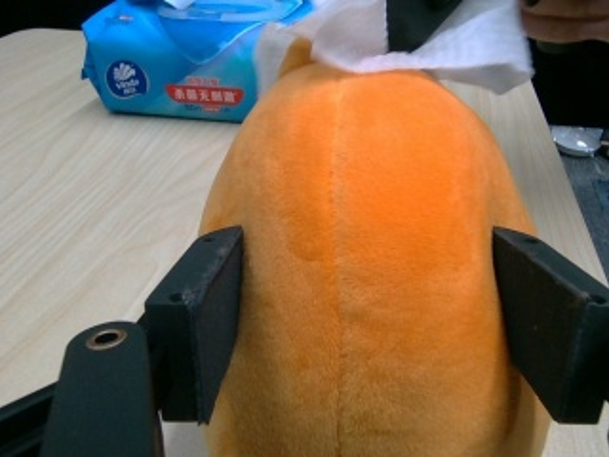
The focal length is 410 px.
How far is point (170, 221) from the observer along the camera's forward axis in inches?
9.75

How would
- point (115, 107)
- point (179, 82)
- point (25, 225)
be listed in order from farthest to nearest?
point (115, 107) → point (179, 82) → point (25, 225)

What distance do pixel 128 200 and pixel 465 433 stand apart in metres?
0.243

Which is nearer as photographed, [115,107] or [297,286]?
[297,286]

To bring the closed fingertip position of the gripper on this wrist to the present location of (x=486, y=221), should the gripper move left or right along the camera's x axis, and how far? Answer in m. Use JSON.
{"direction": "right", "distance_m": 0.026}

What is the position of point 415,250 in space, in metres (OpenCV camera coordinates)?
(0.022, 0.004, 0.081)

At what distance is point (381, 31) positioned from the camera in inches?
4.99

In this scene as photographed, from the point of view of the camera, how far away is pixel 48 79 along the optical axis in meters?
0.410

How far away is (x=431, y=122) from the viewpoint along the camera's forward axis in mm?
95

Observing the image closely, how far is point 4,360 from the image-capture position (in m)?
0.185

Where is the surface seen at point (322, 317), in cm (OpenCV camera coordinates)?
(0.4, 1.7, 8.0)

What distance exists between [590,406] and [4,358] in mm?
216

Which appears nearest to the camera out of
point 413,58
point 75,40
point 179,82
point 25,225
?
point 413,58

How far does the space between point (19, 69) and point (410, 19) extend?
449 millimetres

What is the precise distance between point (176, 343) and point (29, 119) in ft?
1.196

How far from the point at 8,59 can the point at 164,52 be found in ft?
0.846

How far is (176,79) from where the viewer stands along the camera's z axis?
31.4 centimetres

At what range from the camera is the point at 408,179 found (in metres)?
0.086

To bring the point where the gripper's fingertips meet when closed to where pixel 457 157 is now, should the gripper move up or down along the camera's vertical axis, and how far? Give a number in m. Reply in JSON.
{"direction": "up", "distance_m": 0.018}

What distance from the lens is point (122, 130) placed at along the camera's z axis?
33.1 centimetres

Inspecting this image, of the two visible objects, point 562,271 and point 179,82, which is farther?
point 179,82

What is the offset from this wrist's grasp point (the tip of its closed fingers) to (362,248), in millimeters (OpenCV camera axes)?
(-5, 2, -29)

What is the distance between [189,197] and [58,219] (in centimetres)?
7.7

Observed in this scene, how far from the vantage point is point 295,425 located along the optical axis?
76 millimetres

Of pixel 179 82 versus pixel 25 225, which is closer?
pixel 25 225

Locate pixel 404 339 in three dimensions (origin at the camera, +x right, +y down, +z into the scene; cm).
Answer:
(1.9, 2.1, 7.7)

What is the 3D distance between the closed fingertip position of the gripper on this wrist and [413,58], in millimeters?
64
